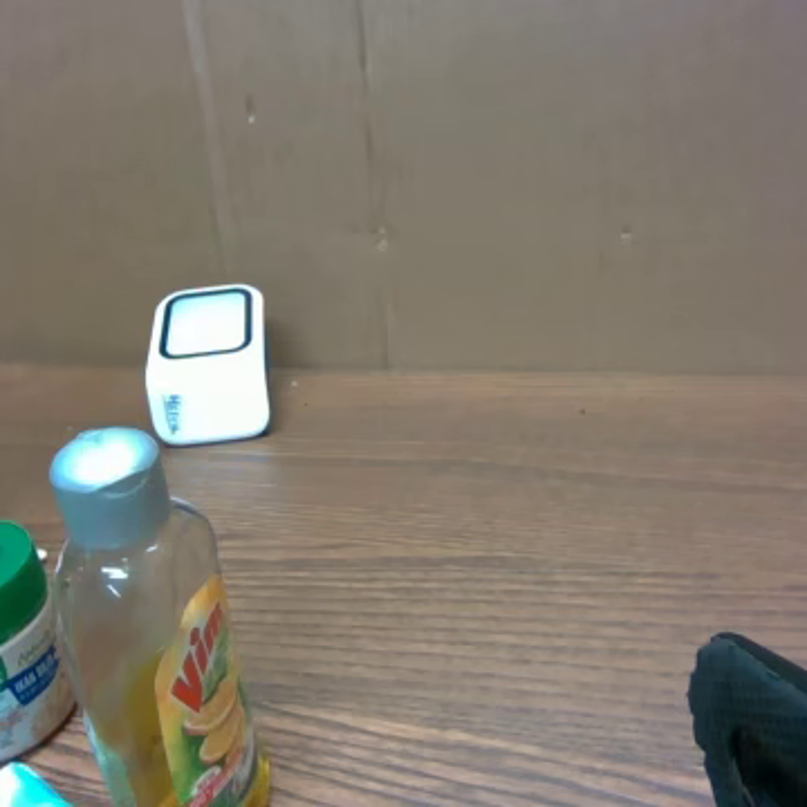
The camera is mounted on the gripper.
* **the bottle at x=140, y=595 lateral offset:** 0.061 m to the left
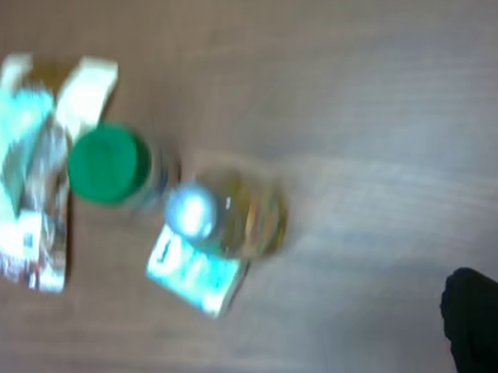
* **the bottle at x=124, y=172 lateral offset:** 0.083 m to the left
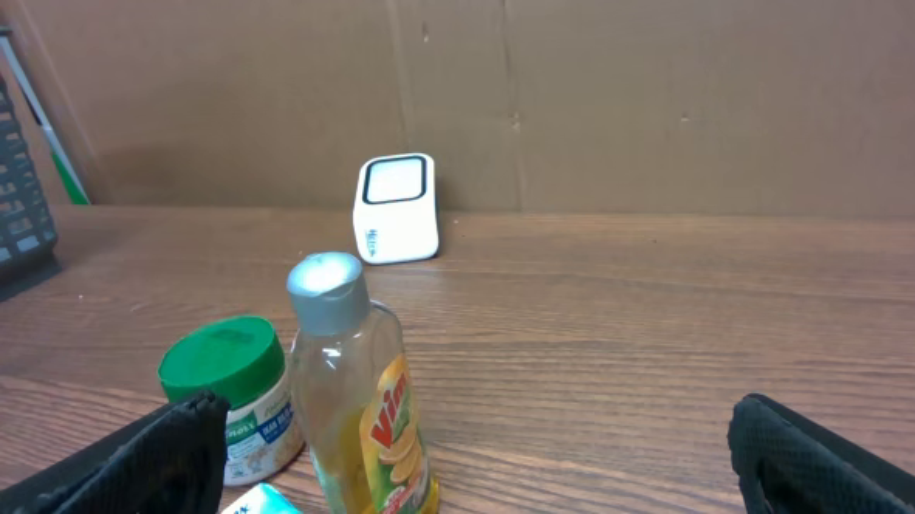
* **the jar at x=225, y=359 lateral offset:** 0.156 m to the left
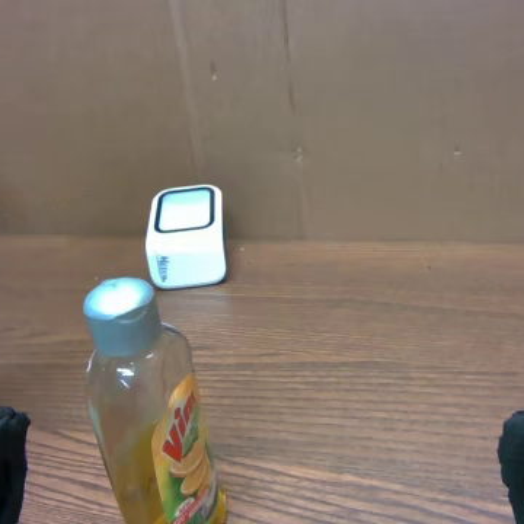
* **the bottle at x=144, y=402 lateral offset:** 0.060 m to the left
